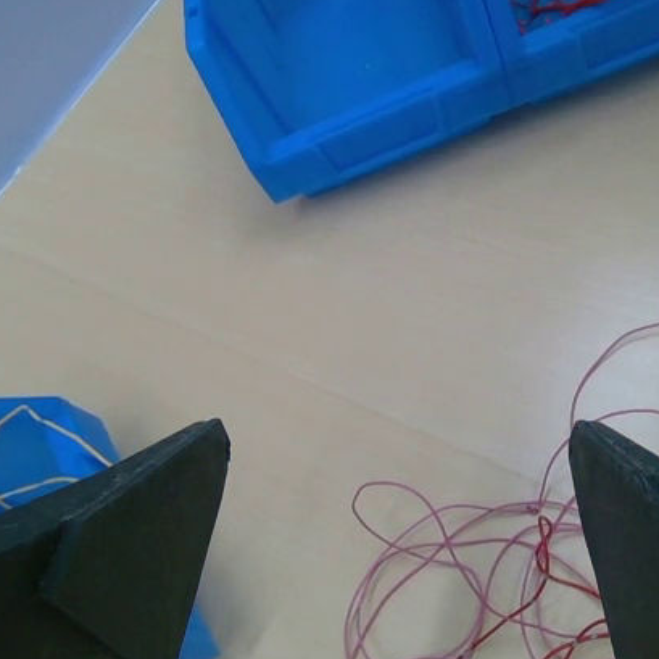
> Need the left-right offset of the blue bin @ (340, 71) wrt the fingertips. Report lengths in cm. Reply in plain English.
Measured left/right from the fingertips, the blue bin @ (340, 71) sits 5.1 centimetres to the left.
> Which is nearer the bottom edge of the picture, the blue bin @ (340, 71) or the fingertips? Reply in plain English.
The fingertips are closer to the bottom edge than the blue bin @ (340, 71).
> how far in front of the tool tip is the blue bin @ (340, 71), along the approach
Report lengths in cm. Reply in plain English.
The fingertips would come level with the blue bin @ (340, 71) after a forward move of 36.1 centimetres.
